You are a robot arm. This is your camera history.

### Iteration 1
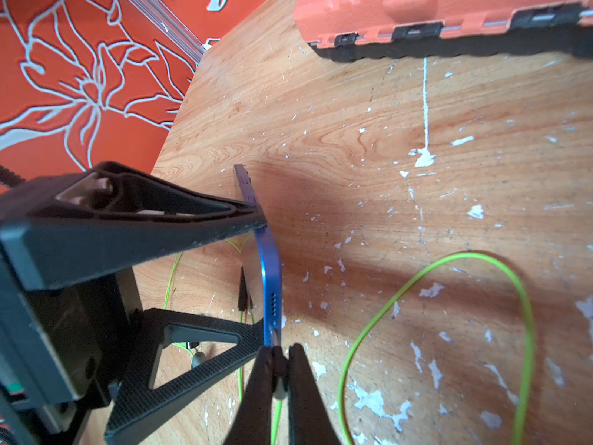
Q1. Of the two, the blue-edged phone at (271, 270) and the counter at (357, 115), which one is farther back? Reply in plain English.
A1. the counter


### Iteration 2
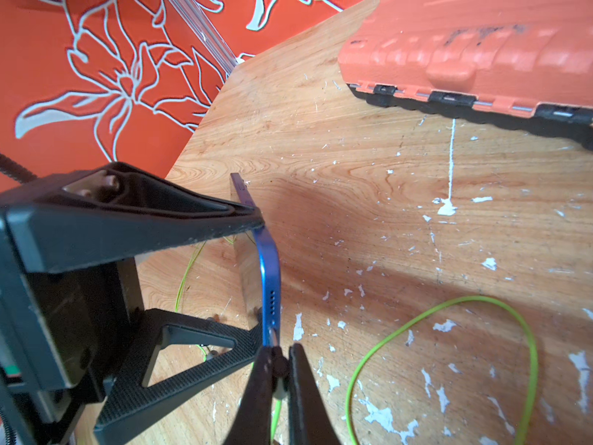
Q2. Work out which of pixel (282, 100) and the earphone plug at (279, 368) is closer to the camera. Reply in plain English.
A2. The earphone plug at (279, 368) is closest.

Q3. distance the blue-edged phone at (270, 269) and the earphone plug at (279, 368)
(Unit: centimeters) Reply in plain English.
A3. About 3.3 centimetres apart.

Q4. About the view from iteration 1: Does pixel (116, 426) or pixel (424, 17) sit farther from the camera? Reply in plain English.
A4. It would be pixel (424, 17).

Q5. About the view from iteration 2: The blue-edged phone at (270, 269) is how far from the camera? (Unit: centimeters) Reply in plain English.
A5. It's roughly 10.1 centimetres from the lens.

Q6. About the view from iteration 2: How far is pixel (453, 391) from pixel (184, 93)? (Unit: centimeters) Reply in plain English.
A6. 71.1 centimetres or so.

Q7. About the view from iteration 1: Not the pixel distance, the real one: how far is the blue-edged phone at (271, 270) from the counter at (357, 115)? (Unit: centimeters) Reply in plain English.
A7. Close to 16.1 centimetres.

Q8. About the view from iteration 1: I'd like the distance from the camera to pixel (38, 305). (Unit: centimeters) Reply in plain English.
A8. About 7.6 centimetres.

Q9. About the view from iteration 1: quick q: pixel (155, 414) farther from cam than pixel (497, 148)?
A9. no

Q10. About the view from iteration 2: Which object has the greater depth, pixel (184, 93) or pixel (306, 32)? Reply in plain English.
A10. I'd go with pixel (184, 93).

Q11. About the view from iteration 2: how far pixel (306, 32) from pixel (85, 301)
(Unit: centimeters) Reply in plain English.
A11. It's about 55.4 centimetres.

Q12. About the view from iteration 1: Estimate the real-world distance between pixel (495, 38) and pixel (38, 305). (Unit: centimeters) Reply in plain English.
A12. That's roughly 23.3 centimetres.

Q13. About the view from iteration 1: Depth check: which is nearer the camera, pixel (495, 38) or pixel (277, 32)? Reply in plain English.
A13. It looks like pixel (495, 38) is nearer.

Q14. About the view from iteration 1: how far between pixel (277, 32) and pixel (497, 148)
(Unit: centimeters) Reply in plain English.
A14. About 35.9 centimetres, straight-line.

